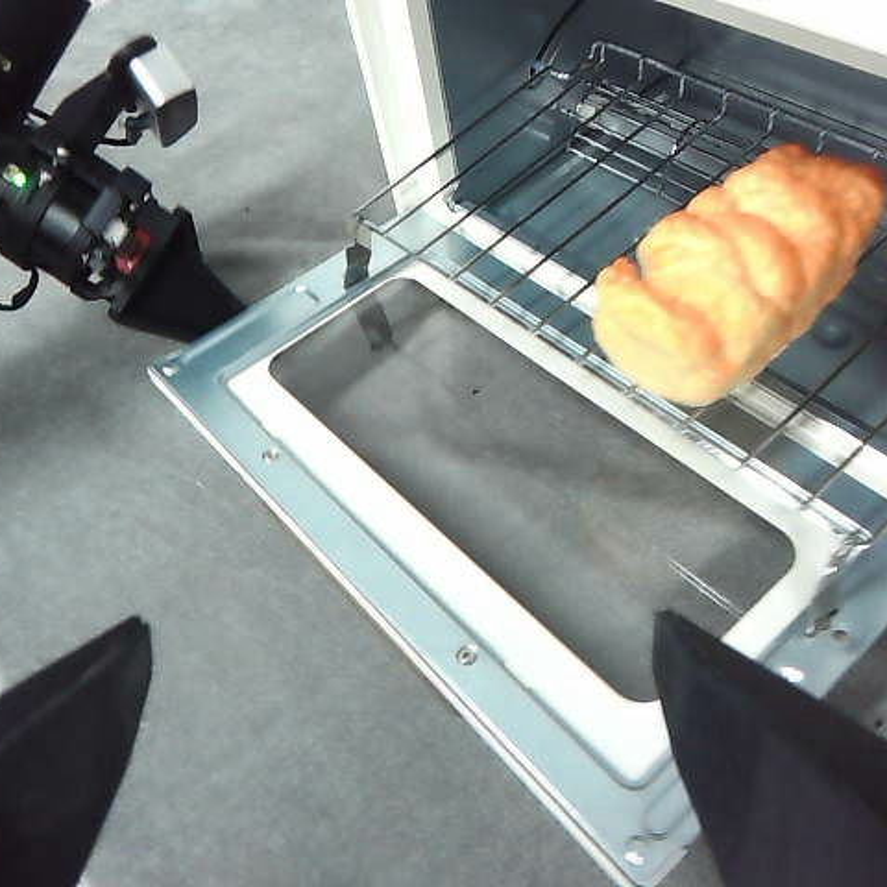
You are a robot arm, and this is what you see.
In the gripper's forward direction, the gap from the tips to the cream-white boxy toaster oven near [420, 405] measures 290 millimeters.
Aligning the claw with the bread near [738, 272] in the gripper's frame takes 106 millimeters to the right and 26 millimeters up.
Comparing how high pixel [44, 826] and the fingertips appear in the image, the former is lower.
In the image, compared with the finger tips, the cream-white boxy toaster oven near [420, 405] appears higher.
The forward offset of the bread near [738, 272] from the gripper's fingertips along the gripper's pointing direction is 161 millimeters.
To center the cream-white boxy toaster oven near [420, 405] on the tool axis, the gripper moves 9 millimeters to the right and 62 millimeters down.
